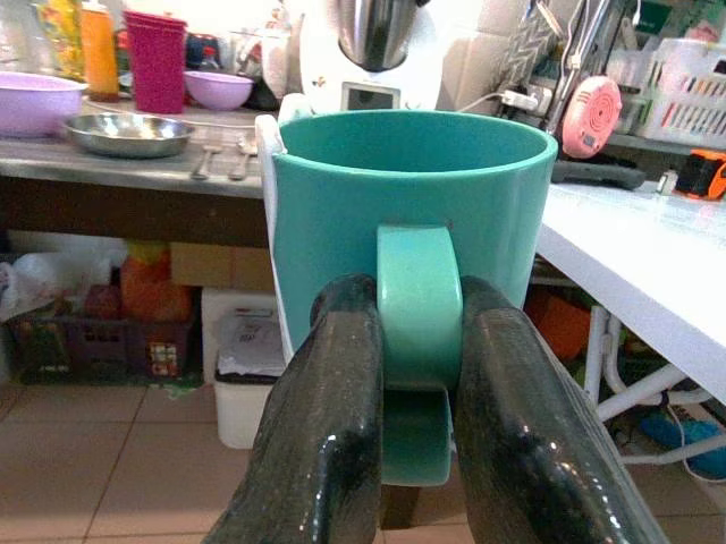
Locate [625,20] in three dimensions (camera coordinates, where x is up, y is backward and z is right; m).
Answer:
(0.544, -0.998, 0.584)

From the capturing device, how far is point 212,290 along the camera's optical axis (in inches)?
44.97

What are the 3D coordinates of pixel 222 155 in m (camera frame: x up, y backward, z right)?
(0.159, -0.649, -0.195)

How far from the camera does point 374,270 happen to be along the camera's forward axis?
105 millimetres

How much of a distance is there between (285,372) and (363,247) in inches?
1.64

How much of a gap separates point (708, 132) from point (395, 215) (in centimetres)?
122.6

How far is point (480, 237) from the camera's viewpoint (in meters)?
0.10

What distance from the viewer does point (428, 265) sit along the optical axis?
0.09m

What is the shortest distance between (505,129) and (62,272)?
1.31 m

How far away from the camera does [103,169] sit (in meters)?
0.53

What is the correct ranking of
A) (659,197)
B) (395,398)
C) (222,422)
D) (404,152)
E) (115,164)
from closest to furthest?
(395,398) < (404,152) < (115,164) < (659,197) < (222,422)

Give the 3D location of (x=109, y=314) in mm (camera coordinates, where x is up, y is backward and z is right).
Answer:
(-117, -1154, -633)

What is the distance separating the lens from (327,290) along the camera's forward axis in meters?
0.09

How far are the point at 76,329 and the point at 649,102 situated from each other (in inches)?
56.67

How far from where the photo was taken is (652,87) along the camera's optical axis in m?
0.98

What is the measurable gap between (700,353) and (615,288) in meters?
0.12

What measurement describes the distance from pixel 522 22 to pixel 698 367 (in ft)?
3.00

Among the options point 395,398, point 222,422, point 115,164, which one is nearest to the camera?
point 395,398

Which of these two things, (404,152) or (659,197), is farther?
(659,197)

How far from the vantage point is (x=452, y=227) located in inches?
3.95

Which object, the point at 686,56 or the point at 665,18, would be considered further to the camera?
the point at 665,18

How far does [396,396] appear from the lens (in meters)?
0.08

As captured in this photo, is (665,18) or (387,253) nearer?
(387,253)
